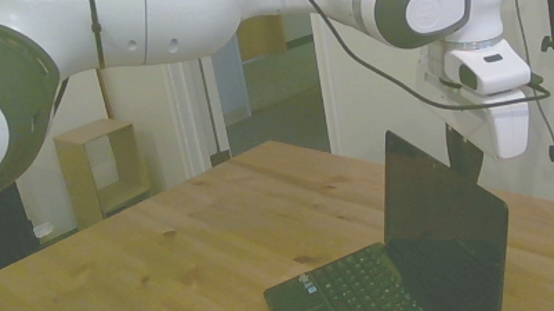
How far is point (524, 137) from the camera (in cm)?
58.9
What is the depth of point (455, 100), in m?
0.656
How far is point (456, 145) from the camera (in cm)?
70.0
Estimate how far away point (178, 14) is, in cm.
41.9
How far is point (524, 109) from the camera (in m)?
0.581
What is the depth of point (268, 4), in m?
0.578
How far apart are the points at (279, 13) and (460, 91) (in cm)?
22.9
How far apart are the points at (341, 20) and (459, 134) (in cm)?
21.5
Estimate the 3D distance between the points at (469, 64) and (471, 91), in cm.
3.2
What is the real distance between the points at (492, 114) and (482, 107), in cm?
3.2
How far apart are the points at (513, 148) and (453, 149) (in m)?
0.124
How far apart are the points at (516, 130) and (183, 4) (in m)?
0.362
